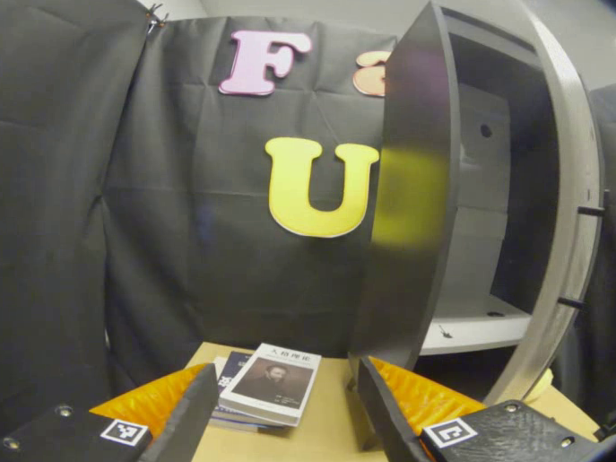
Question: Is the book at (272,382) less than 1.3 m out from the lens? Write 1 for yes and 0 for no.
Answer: 1

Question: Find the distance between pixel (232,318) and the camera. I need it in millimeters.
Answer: About 836 mm

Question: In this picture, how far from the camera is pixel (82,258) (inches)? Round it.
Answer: About 24 in

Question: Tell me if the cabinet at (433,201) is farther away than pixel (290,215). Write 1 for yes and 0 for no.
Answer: 0

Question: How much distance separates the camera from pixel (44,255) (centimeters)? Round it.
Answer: About 49 cm

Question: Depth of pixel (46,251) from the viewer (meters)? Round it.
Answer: About 0.50 m

